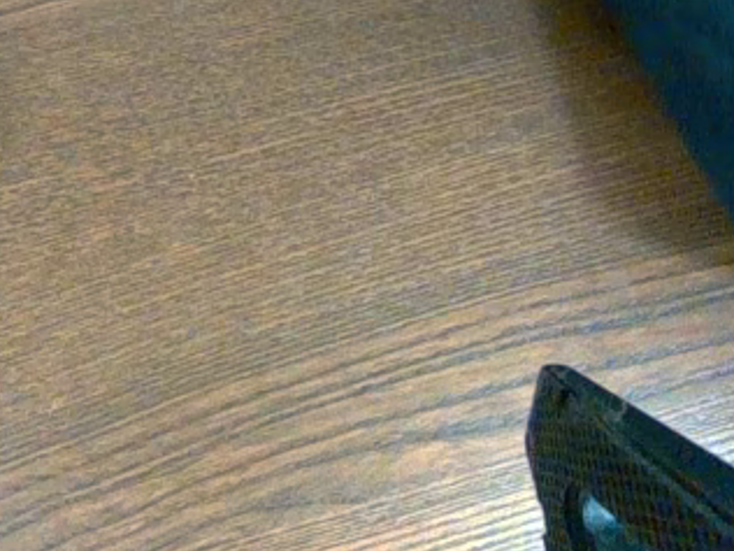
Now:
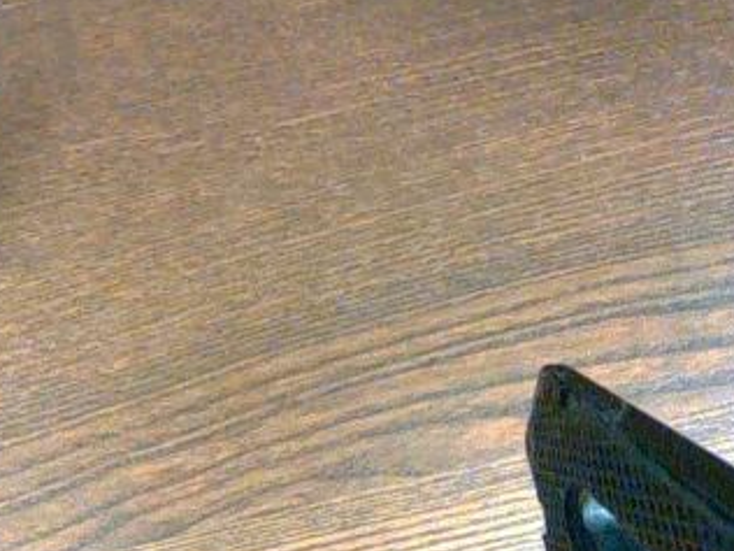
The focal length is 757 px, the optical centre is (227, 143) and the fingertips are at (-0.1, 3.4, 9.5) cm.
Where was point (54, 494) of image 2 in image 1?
out of view
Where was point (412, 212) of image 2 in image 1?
[342, 244]
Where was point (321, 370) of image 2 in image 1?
[257, 403]
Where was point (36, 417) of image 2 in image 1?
out of view
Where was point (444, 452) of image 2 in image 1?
[378, 478]
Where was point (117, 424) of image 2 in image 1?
[55, 464]
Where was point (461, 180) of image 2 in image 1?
[388, 210]
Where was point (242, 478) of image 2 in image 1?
[181, 514]
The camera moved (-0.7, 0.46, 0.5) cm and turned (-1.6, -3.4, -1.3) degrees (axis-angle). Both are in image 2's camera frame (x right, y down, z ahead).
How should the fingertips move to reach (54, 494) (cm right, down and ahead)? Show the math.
Same point in image 1: out of view, so can't triangulate
Depth ≈ 21.5 cm
Right of the camera = (x - centre x) * depth / focal length = (54 - 227) * 21.5 / 757 = -4.9 cm
Down from the camera = (y - centre y) * depth / focal length = (494 - 143) * 21.5 / 757 = 10.0 cm
Offset = (right, down, depth) - fingertips = (-4.9, 10.0, 21.5) - (-0.1, 3.4, 9.5) = (-4.8, 6.6, 12.0) cm
Is that point where the fingertips would close? no
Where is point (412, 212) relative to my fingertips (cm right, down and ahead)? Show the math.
Same point in image 1: (342, 244)
Lens distortion: small
With the camera's turn undone = (342, 244) rotated by (1.6, 3.4, 1.3) degrees = (386, 227)
Parallax in x = 386 - 412 = -26 px
Pixels from centre = 386 - 227 = 159 px
Depth = (focal length * move right - pixels from centre * move ahead) / parallax = (757 * (-0.7) - 159 * 0.5) / (-26) = (-529.9 - 79.5) / (-26) = -609.4 / (-26) = 23.4 cm
Right of the camera = (x - centre x) * depth / focal length = (412 - 227) * 23.4 / 757 = 5.7 cm
Down from the camera = (y - centre y) * depth / focal length = (212 - 143) * 23.4 / 757 = 2.1 cm
Offset = (right, down, depth) - fingertips = (5.7, 2.1, 23.4) - (-0.1, 3.4, 9.5) = (5.8, -1.3, 13.9) cm
Is that point where the fingertips would close? no
